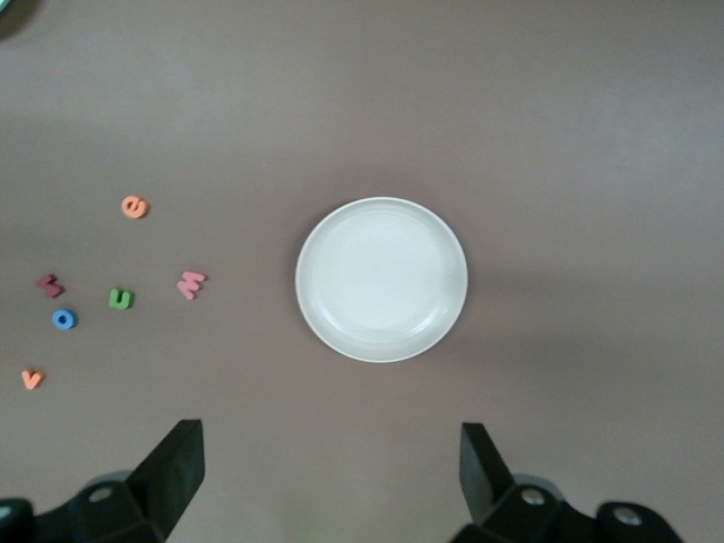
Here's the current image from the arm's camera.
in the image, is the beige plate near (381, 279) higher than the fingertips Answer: yes
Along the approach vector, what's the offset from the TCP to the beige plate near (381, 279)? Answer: ~36.8 centimetres
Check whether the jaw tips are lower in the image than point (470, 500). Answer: no
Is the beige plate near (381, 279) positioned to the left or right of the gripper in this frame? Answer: right
